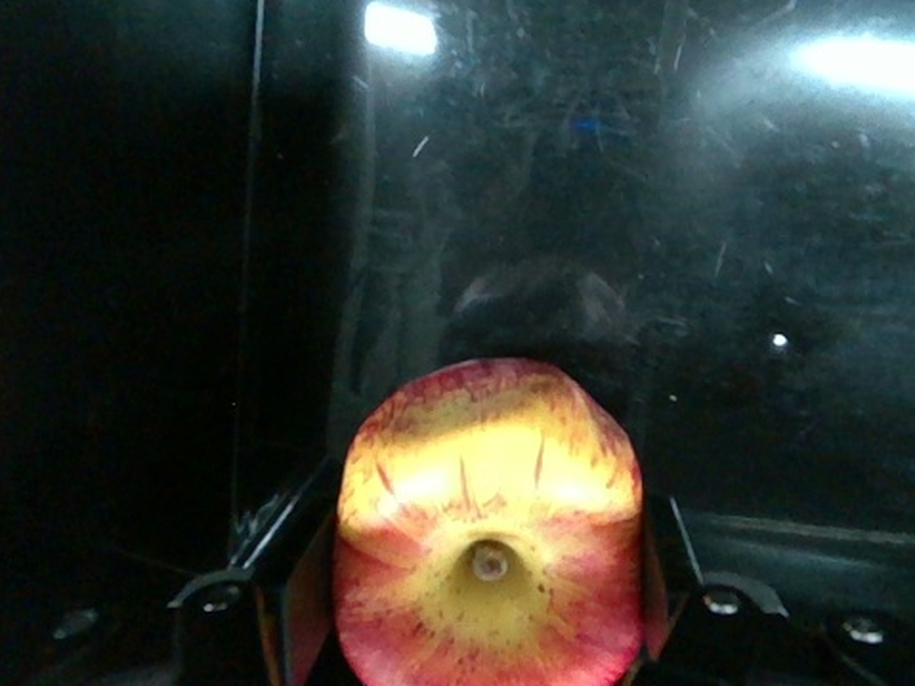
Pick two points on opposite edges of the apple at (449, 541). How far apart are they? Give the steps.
Actual size ~ 5.8 cm
Edges: (337, 541), (638, 541)
Size in the image = 638 - 337 = 301 px
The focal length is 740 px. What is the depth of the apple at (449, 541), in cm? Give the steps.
Depth = focal length * actual size / size in the image = 740 * 5.8 / 301 = 14.3 cm
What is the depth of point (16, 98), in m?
0.124
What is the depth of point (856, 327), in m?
0.194
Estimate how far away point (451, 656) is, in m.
0.138
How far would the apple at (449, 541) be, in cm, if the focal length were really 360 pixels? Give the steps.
Depth = focal length * actual size / size in the image = 360 * 5.8 / 301 = 6.9 cm
